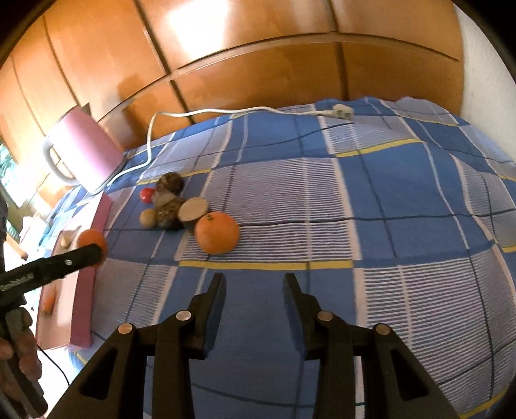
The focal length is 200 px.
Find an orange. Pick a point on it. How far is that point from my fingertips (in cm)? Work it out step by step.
Where the fingertips would meet: pixel (255, 279), depth ~ 12.9 cm
Orange: pixel (217, 234), depth ~ 16.7 cm
Forward = object depth - fingertip depth = 16.7 - 12.9 = 3.8 cm
Right of the fingertips ~ -3.2 cm
Down from the fingertips ~ -2.8 cm
Distance = sqrt(forward**2 + right**2 + down**2) = sqrt(3.8**2 + (-3.2)**2 + (-2.8)**2) = 5.7 cm
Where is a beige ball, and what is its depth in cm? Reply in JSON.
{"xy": [147, 217], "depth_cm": 22.6}
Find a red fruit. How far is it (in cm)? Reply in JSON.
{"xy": [145, 194], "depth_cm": 26.7}
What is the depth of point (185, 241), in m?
0.208
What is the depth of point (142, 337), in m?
0.064
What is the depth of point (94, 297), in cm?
18.6
